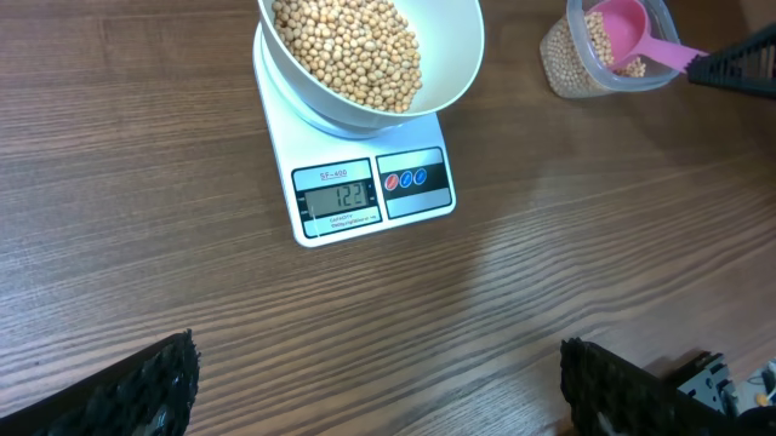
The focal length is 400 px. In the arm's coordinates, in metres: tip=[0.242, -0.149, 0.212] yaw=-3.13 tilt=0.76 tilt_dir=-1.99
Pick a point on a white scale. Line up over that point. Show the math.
White scale: pixel (365, 179)
Going straight down, the gripper lands at: (278, 320)
Gap right in the picture ≈ 0.060 m
Gap up in the picture ≈ 0.114 m
Picture right, in the arm's axes = (cos(yaw), sin(yaw)) = (cos(-3.13), sin(-3.13)) = (-1.000, -0.012)
Picture up, in the arm's axes = (-sin(yaw), cos(yaw)) = (0.012, -1.000)
Move = gap right × picture right + gap up × picture up = 0.060 × (-1.000, -0.012) + 0.114 × (0.012, -1.000) = (-0.059, -0.115) m
New position = tip + move = (0.242, -0.149) + (-0.059, -0.115) = (0.183, -0.264) m
Length of the move = √((-0.059)² + (-0.115)²) = 0.129 m
Lined up before moving (within 0.02 m)? 0.129 ≥ 0.02, so no
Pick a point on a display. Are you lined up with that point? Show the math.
Display: pixel (337, 199)
Going straight down, the gripper lands at: (278, 320)
Gap right in the picture ≈ 0.038 m
Gap up in the picture ≈ 0.096 m
Picture right, in the arm's axes = (cos(yaw), sin(yaw)) = (cos(-3.13), sin(-3.13)) = (-1.000, -0.012)
Picture up, in the arm's axes = (-sin(yaw), cos(yaw)) = (0.012, -1.000)
Move = gap right × picture right + gap up × picture up = 0.038 × (-1.000, -0.012) + 0.096 × (0.012, -1.000) = (-0.037, -0.096) m
New position = tip + move = (0.242, -0.149) + (-0.037, -0.096) = (0.205, -0.245) m
Length of the move = √((-0.037)² + (-0.096)²) = 0.103 m
Lined up (within 0.02 m)? 0.103 ≥ 0.02, so no
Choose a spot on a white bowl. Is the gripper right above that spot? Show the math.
White bowl: pixel (445, 19)
Going straight down, the gripper lands at: (278, 320)
Gap right in the picture ≈ 0.107 m
Gap up in the picture ≈ 0.241 m
Picture right, in the arm's axes = (cos(yaw), sin(yaw)) = (cos(-3.13), sin(-3.13)) = (-1.000, -0.012)
Picture up, in the arm's axes = (-sin(yaw), cos(yaw)) = (0.012, -1.000)
Move = gap right × picture right + gap up × picture up = 0.107 × (-1.000, -0.012) + 0.241 × (0.012, -1.000) = (-0.104, -0.242) m
New position = tip + move = (0.242, -0.149) + (-0.104, -0.242) = (0.138, -0.391) m
Length of the move = √((-0.104)² + (-0.242)²) = 0.263 m
Lined up (within 0.02 m)? 0.263 ≥ 0.02, so no
